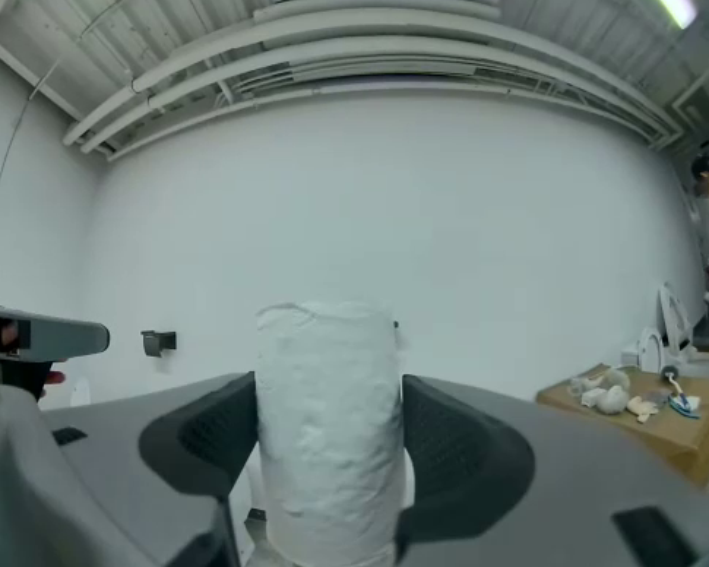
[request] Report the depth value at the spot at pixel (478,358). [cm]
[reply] 95.0 centimeters.
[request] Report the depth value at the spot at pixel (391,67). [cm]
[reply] 103.2 centimeters.
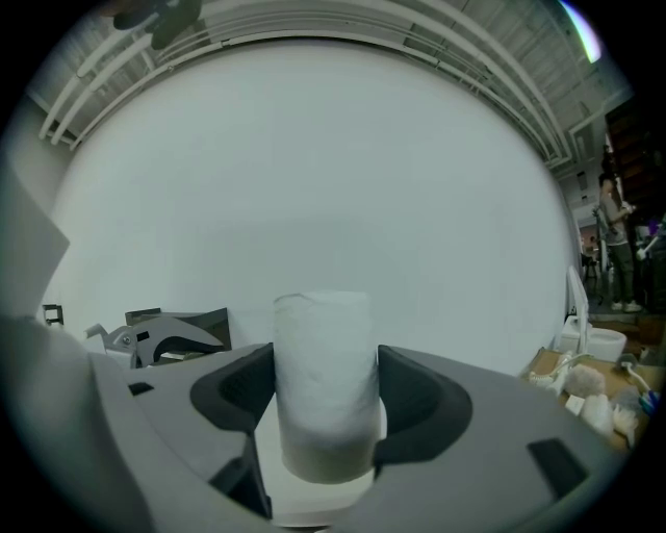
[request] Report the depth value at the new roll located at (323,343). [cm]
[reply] 7.6 centimeters.
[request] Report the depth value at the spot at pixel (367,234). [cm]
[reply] 27.6 centimeters.
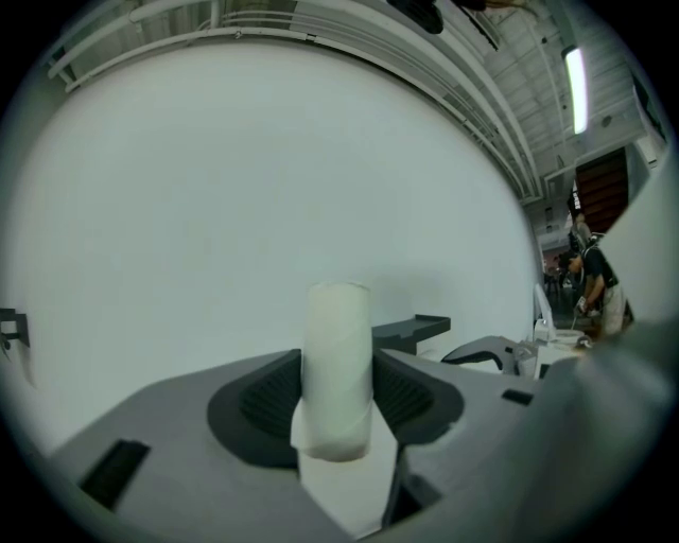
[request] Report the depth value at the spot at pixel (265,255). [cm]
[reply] 23.6 centimeters.
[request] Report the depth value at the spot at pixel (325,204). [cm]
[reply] 28.2 centimeters.
